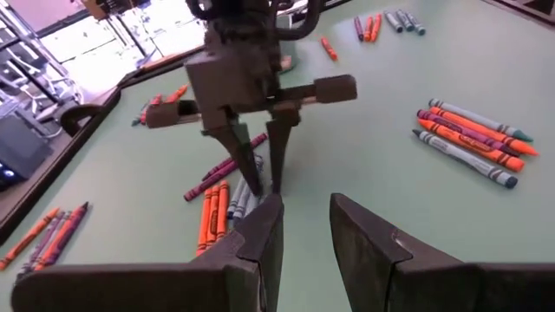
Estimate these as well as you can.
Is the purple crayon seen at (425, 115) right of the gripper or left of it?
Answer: right
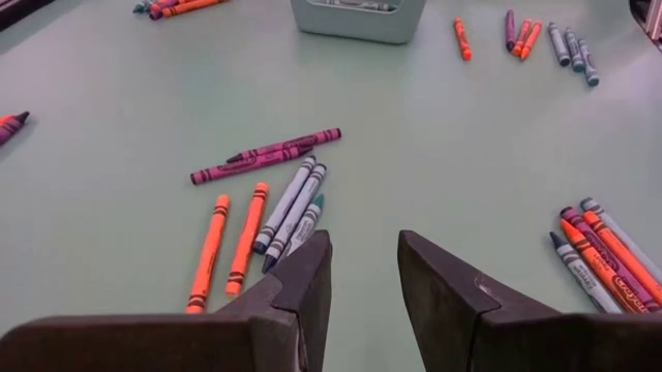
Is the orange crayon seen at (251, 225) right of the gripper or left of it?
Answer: left
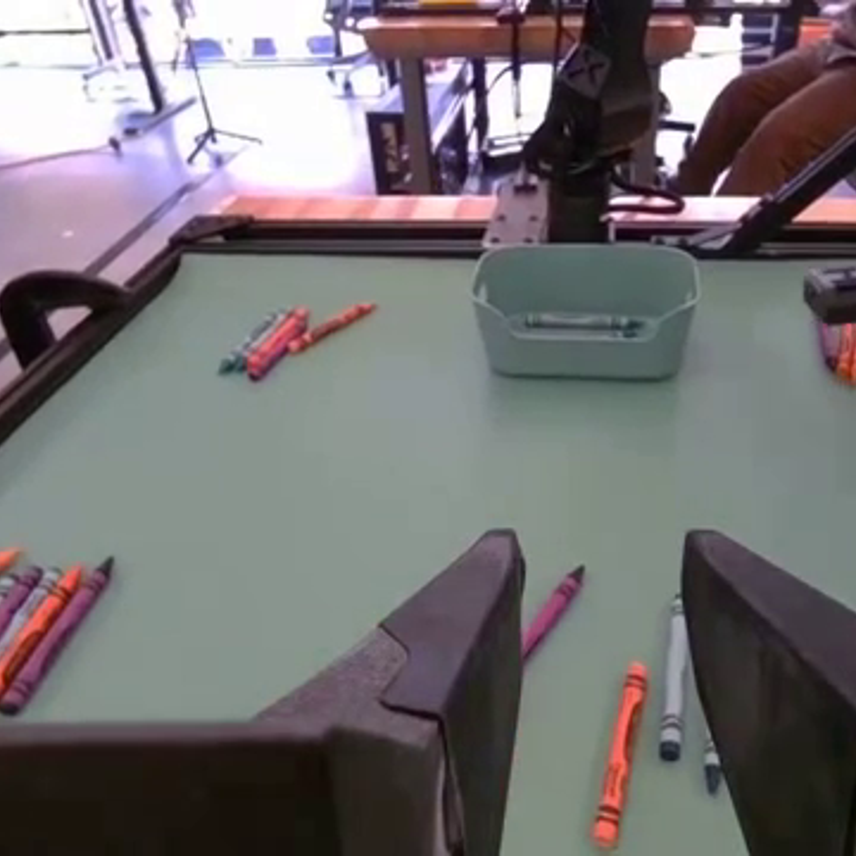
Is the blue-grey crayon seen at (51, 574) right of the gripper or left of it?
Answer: left
